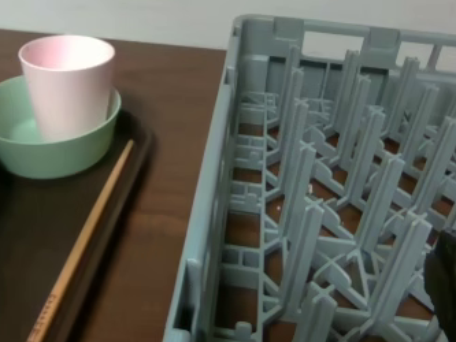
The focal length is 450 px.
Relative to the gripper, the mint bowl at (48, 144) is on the left.
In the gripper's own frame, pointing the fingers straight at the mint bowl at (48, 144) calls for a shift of 11.6cm left and 8.9cm down.
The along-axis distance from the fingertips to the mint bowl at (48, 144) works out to 21.6cm.
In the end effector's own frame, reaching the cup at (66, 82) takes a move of 10.5cm left, 5.1cm down and 24.2cm forward.
